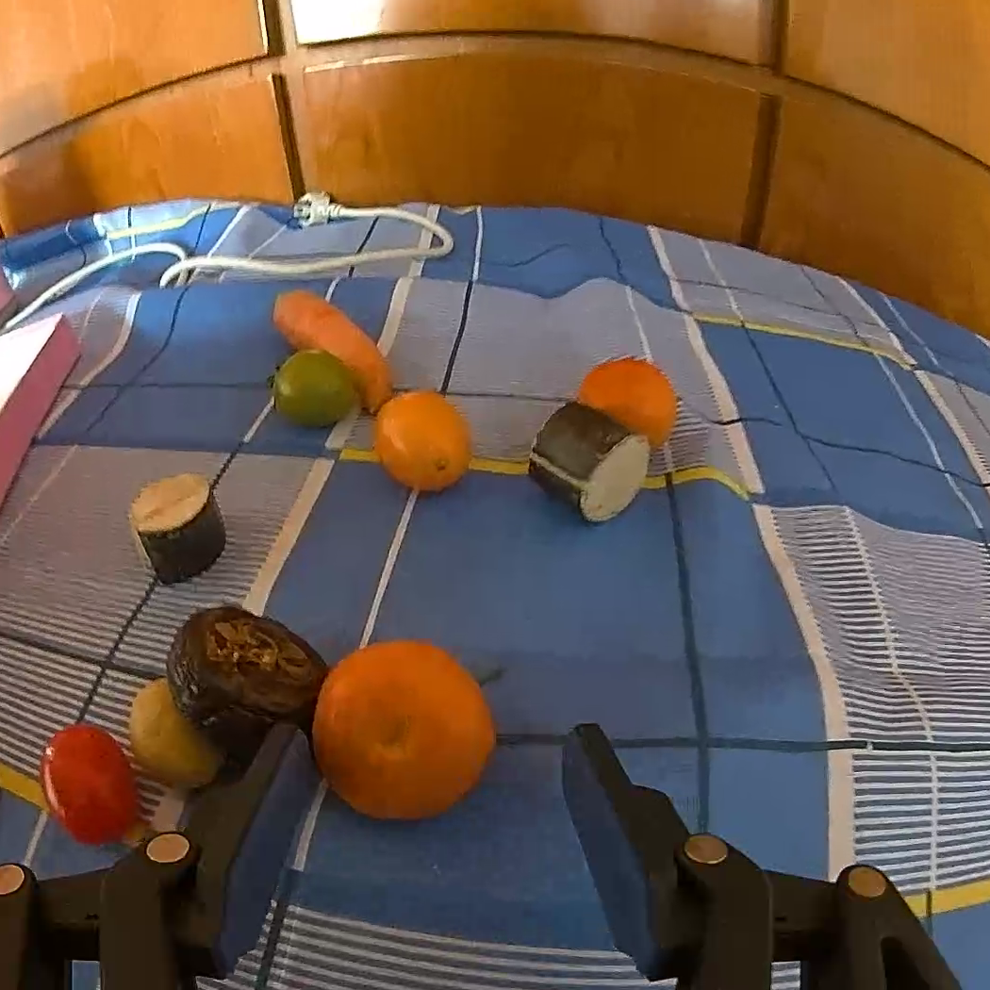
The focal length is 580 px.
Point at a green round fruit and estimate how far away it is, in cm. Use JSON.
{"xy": [313, 387], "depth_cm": 22.0}
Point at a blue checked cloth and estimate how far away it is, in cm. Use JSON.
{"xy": [879, 618], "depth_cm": 15.6}
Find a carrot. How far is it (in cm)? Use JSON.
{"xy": [307, 320], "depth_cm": 25.6}
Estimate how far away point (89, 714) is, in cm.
14.9
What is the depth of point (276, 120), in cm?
36.2
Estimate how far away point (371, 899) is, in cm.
11.7
